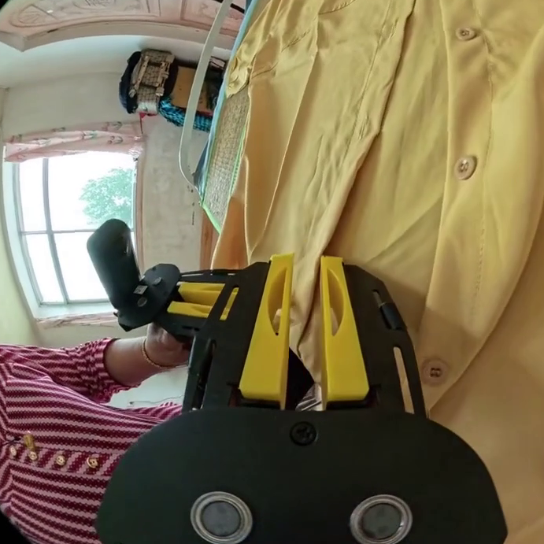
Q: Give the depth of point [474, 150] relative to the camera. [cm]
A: Close to 7.7 centimeters.
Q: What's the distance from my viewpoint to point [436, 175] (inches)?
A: That's 4.2 inches.
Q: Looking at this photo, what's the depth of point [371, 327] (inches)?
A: The depth is 3.0 inches.
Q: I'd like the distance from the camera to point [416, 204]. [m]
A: 0.122 meters.
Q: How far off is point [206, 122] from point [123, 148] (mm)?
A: I'd say 1122 millimeters.
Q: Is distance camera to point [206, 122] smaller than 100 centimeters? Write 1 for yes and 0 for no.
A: 0
